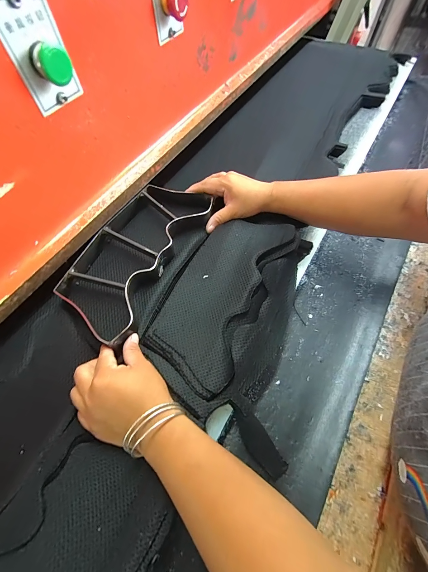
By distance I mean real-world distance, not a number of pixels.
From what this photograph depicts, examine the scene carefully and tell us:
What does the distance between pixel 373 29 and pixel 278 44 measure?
189.6cm

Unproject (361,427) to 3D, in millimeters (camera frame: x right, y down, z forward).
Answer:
(192, 184, 334)

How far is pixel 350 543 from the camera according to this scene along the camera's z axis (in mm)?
278

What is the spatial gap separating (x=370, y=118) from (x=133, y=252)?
2.248 feet

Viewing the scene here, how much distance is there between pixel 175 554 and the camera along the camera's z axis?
0.289 m

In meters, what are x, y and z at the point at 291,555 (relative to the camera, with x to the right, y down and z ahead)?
(0.059, 0.205, 0.195)

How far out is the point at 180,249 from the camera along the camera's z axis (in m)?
0.419

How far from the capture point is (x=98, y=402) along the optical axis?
0.852ft

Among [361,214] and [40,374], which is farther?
[361,214]

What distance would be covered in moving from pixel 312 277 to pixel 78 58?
0.445 metres

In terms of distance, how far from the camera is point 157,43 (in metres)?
0.364

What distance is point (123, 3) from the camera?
300mm

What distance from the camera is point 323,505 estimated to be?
29.2 centimetres

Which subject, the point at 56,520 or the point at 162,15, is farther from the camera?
the point at 162,15

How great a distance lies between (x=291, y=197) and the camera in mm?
403

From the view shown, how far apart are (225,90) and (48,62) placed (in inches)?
15.82

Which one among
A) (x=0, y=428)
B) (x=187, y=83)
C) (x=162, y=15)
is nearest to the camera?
(x=0, y=428)

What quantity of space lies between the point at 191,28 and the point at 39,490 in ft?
2.129

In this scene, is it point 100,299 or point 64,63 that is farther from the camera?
point 100,299

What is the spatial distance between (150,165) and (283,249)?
266 mm

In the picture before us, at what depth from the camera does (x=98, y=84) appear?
1.053ft

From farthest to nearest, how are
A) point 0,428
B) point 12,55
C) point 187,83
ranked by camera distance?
1. point 187,83
2. point 0,428
3. point 12,55

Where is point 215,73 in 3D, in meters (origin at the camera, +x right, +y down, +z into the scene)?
(0.003, -0.420, 0.505)
